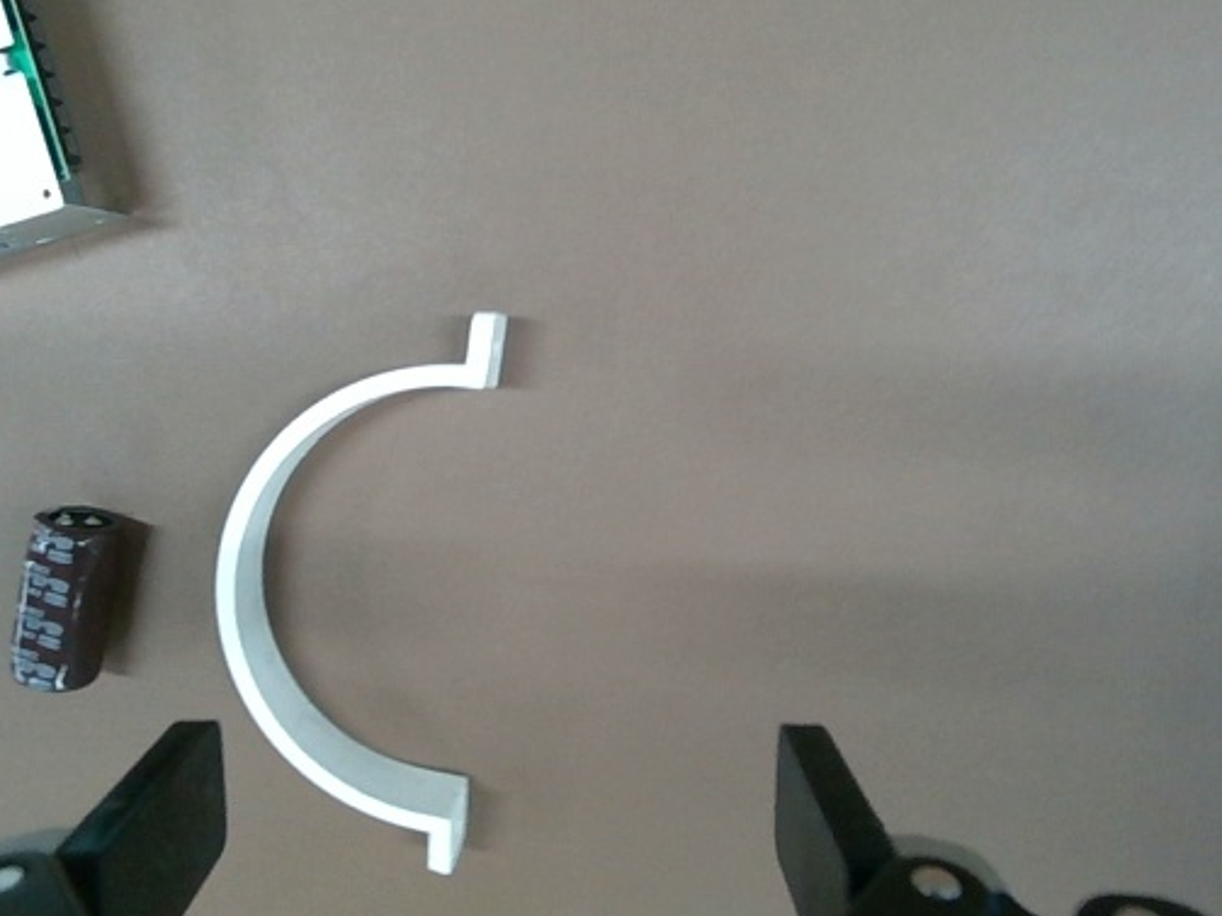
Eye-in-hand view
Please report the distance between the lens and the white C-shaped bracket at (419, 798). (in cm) 33.9 cm
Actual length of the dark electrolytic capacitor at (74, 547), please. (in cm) 6.6 cm
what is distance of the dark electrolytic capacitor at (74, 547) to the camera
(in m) 0.328 m
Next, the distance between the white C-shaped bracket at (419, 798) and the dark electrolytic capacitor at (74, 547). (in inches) 5.9 in
